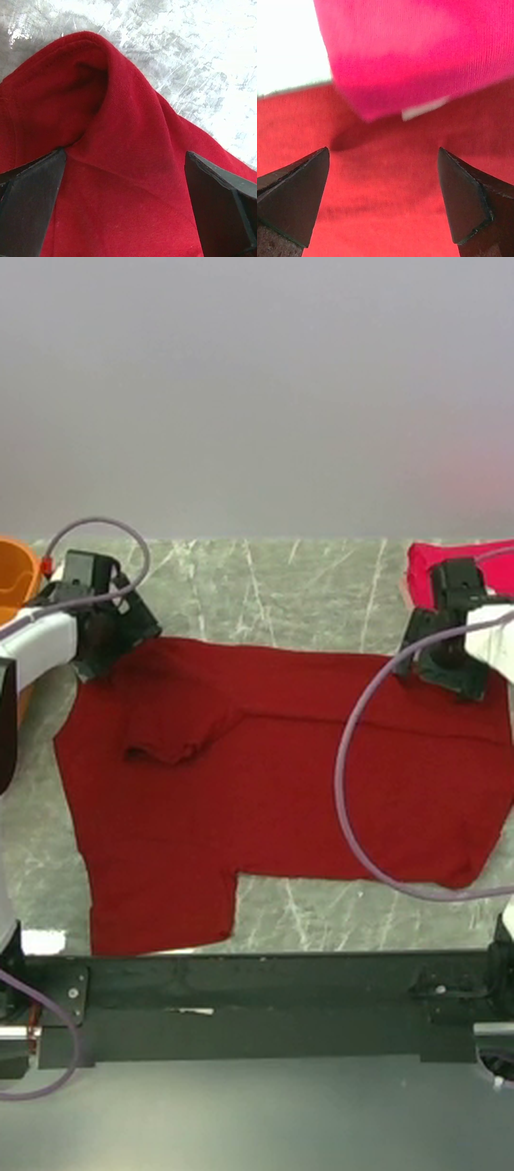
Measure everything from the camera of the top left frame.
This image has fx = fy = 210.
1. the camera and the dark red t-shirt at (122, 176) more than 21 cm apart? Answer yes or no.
No
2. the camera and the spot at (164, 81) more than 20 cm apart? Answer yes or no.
No
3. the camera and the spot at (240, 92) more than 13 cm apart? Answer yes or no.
Yes
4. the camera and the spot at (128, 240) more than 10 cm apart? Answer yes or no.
Yes
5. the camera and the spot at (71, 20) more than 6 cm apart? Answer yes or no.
Yes
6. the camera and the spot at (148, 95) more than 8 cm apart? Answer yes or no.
Yes
